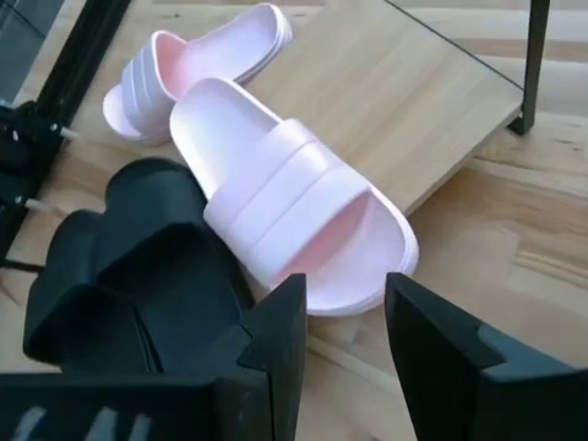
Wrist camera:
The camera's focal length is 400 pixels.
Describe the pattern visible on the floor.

The floor has a wood-grain pattern with planks in lighter and darker tones.

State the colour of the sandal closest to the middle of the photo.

The sandal closest to the middle is pale pink.

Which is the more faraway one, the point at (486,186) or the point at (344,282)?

point at (486,186)

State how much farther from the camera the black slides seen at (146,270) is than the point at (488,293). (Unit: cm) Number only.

4.2

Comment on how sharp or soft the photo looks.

The photo looks somewhat soft, with fine details slightly blurred.

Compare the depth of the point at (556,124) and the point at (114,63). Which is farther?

point at (114,63)

